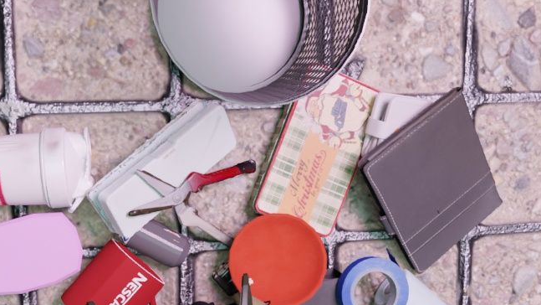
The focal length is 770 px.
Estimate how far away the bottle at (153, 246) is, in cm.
96.9
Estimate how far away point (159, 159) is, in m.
0.898
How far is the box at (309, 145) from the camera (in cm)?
99.4
